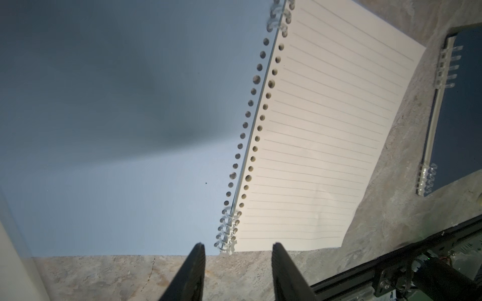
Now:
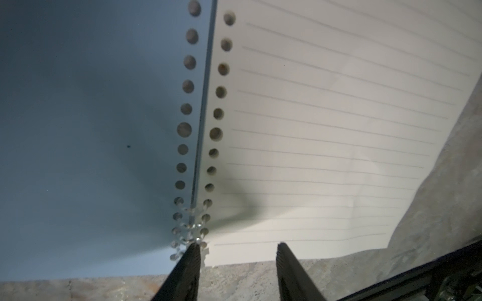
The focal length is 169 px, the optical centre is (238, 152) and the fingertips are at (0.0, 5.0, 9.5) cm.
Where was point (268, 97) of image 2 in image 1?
[274, 160]
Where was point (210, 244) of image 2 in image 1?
[237, 237]
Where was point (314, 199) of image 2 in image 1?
[296, 213]
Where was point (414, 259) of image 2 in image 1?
[361, 257]
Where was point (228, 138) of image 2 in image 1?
[253, 180]
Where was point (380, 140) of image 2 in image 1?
[332, 181]
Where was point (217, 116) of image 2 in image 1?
[249, 169]
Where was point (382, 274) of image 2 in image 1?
[340, 267]
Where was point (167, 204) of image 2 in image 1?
[217, 213]
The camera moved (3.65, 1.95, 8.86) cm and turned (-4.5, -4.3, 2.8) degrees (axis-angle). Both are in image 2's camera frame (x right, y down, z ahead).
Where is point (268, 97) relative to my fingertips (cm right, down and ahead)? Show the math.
In image 1: (274, 160)
Lens distortion: small, but non-square pixels can throw off triangulation
Depth ≈ 9.2 cm
Right of the camera ≈ 1.6 cm
Down from the camera ≈ -2.8 cm
From the fingertips = (right, down, depth) - fingertips = (1.6, -2.8, 9.2) - (0.0, 5.0, 9.5) = (1.6, -7.8, -0.3) cm
If I closed now, would that point be between the fingertips? no
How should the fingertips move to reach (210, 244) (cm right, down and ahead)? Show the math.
In image 1: (237, 237)
Lens distortion: small
Corrected for the turn = (237, 237) rotated by (4.5, 4.3, -2.8) degrees = (253, 221)
Disparity in x = 253 - 210 = 43 px
Pixels from centre = 253 - 238 = 15 px
Depth = (focal length × move right - pixels from centre × move ahead) / disparity = (169 × 3.65 - 15 × 8.86) / 43 = (616.85 - 132.9) / 43 = 483.95 / 43 = 11.3 cm
Right of the camera ≈ -1.8 cm
Down from the camera ≈ 5.7 cm
From the fingertips = (right, down, depth) - fingertips = (-1.8, 5.7, 11.3) - (0.0, 5.0, 9.5) = (-1.8, 0.7, 1.8) cm
If I closed now, would that point be between the fingertips? maybe
